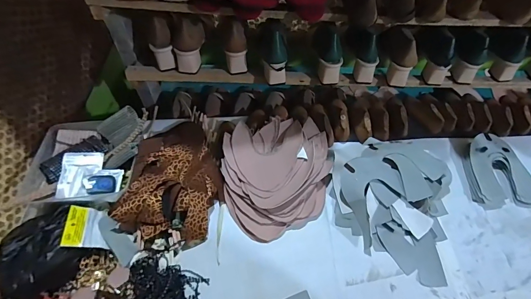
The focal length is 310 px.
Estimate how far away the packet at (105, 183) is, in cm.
63.7
